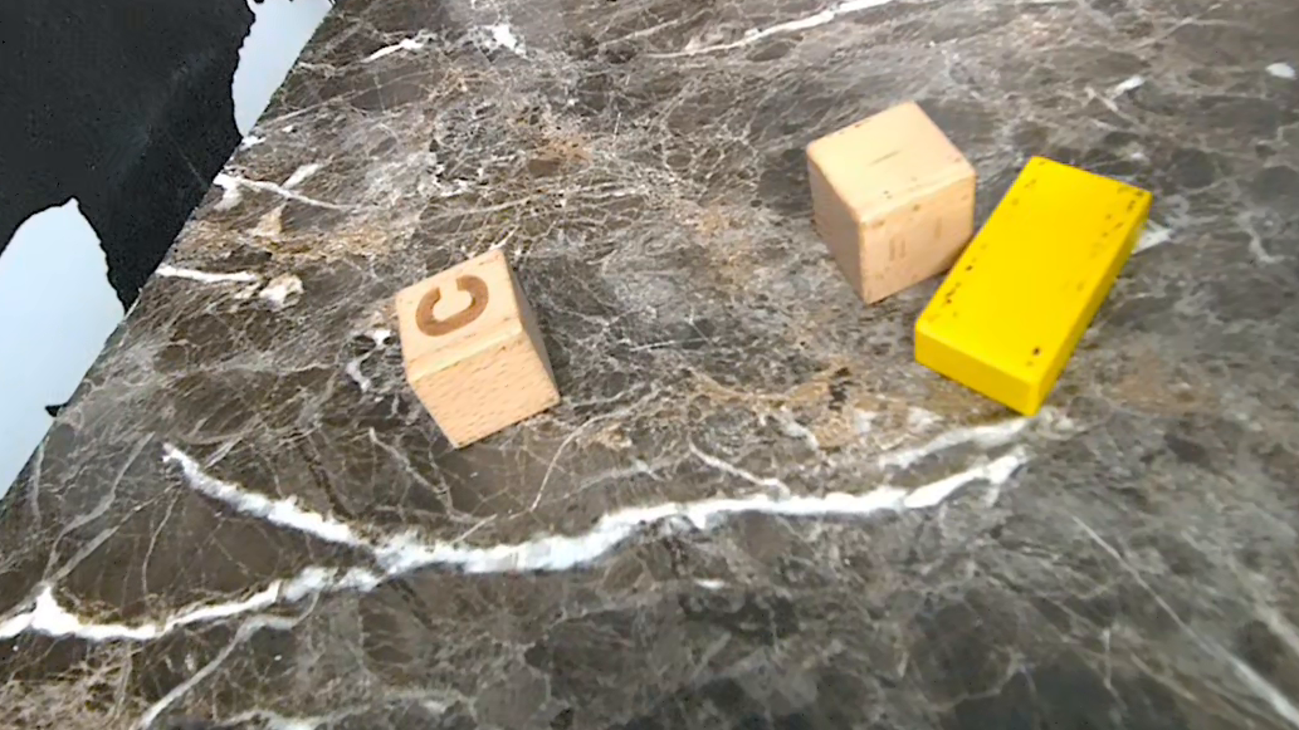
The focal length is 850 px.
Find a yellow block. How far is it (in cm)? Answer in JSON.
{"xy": [1016, 303], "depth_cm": 18.5}
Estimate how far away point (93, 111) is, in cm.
33.8
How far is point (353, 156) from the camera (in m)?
0.314
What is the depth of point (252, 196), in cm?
31.5
